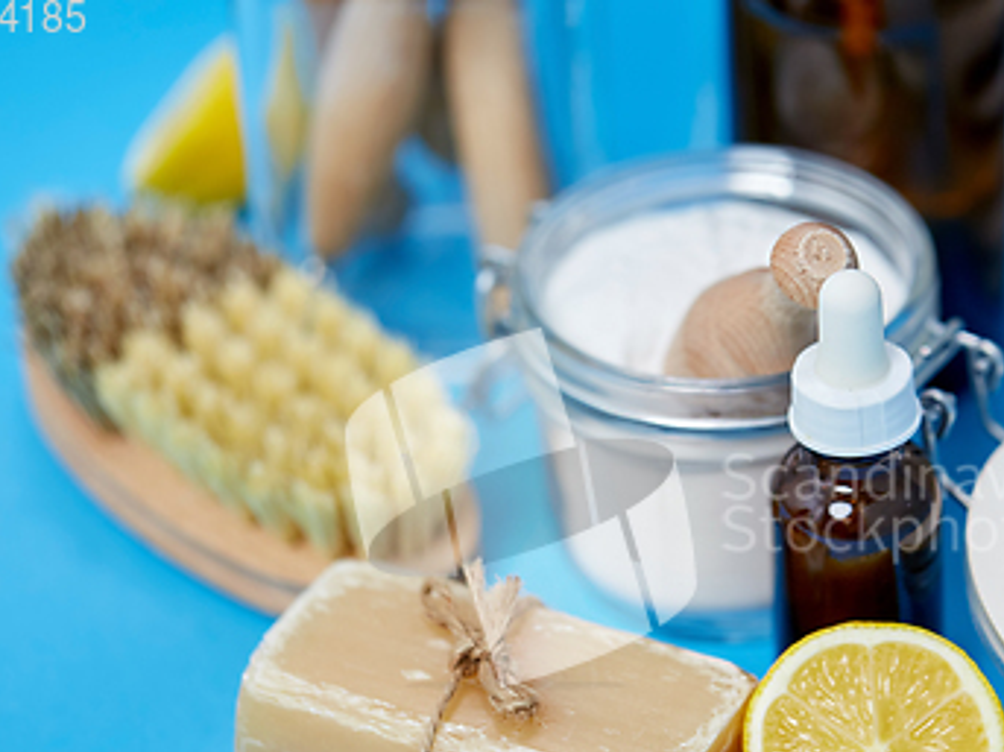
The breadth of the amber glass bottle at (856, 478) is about 3.3 cm.
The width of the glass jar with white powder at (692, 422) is 10.0 cm.
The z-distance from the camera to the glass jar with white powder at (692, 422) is 47.3 cm.
